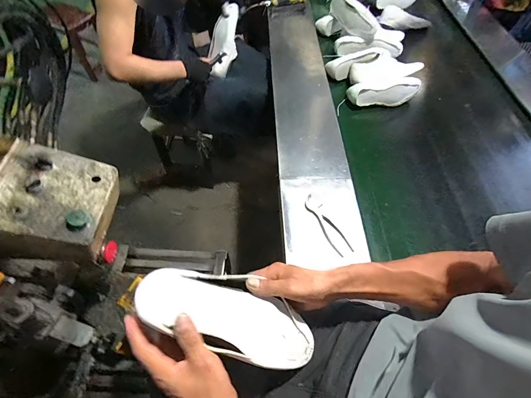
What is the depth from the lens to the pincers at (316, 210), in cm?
77.3
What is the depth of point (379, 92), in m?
1.04
